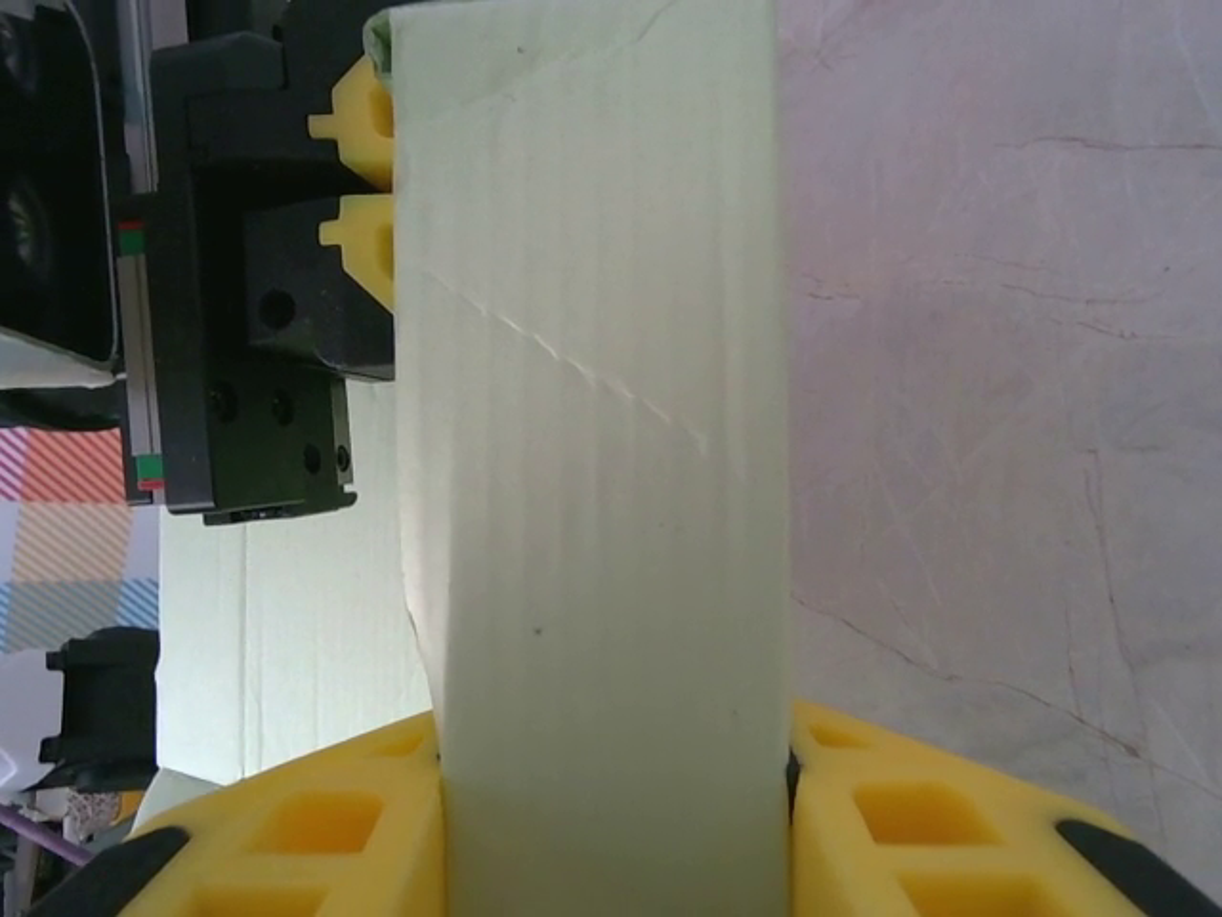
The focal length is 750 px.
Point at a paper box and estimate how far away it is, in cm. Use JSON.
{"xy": [594, 480], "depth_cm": 7.2}
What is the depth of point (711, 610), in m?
0.071
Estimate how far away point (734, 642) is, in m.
0.070
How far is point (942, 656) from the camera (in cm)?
17.2
